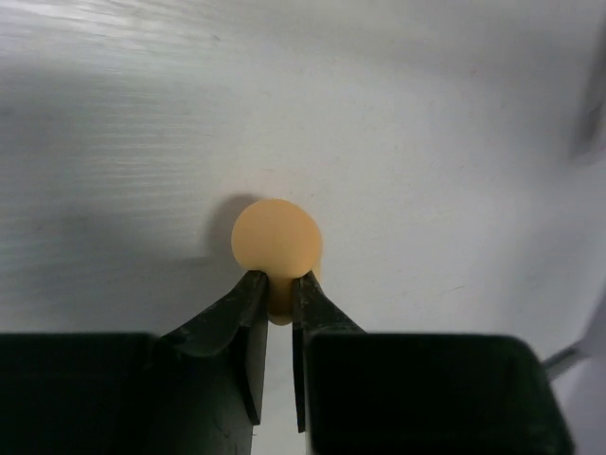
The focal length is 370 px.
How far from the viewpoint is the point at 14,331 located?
121 mm

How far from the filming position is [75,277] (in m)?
0.13

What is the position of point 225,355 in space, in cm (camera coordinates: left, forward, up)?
(1.2, 6.3, -2.1)

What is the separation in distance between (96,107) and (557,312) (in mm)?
522

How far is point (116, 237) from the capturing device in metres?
0.13

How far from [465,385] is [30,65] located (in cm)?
12.4

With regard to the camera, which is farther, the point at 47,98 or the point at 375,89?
the point at 375,89

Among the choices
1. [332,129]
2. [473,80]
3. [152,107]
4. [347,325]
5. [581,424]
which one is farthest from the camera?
[581,424]

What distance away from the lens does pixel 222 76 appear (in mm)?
129

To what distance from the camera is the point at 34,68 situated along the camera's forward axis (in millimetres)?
100

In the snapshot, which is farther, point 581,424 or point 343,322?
point 581,424

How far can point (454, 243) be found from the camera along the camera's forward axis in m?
0.25

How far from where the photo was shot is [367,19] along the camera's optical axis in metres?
0.15

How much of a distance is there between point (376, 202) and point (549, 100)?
16.6 centimetres

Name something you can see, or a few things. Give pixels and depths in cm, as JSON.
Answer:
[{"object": "sponge", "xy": [276, 237], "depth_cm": 13.8}, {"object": "table", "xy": [425, 142], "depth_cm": 20.0}]

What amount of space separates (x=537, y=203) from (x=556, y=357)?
34.6 centimetres

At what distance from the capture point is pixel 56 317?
12.7 cm

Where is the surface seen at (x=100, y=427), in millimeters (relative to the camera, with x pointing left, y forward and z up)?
(16, 31, -16)
